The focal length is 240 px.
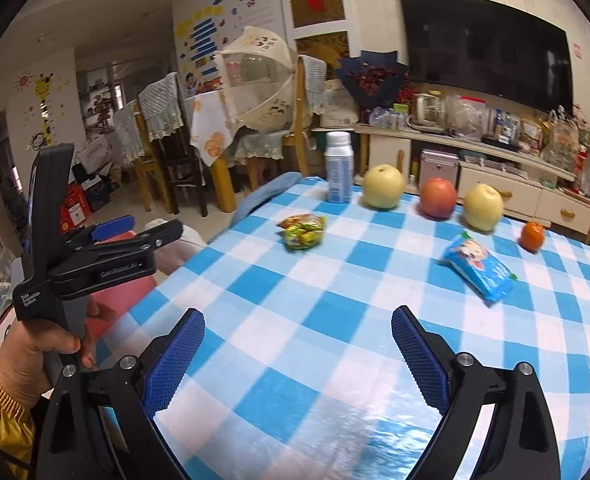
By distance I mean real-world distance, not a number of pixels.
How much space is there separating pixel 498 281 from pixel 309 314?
238mm

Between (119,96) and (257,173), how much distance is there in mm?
3938

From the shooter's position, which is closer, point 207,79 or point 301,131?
point 301,131

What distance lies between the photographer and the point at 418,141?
1185 millimetres

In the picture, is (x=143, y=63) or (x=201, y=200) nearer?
(x=201, y=200)

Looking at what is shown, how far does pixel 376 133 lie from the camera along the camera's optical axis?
1.24 metres

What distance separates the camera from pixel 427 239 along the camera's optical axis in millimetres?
339

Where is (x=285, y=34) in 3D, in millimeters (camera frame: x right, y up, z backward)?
(-81, 1582, -1376)

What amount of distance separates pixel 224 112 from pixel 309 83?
0.52 meters

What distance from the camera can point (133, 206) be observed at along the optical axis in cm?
202.2

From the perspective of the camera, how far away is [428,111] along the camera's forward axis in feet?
3.63

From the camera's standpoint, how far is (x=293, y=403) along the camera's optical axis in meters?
0.17

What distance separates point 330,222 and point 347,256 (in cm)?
9.7

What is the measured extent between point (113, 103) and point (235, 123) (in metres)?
3.50

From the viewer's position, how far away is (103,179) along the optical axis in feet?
7.84

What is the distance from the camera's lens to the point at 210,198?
1773mm

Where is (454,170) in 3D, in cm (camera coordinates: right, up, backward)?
(85.9, 38.1, -107.6)

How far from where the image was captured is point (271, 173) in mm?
1923

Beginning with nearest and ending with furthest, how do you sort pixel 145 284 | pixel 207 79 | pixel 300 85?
pixel 145 284, pixel 300 85, pixel 207 79

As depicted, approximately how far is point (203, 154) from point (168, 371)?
1414mm

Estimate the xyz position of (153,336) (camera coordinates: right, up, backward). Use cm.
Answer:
(-16.9, -11.4, -23.7)

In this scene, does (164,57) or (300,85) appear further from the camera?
(164,57)

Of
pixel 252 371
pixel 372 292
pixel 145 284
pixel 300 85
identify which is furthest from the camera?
pixel 300 85
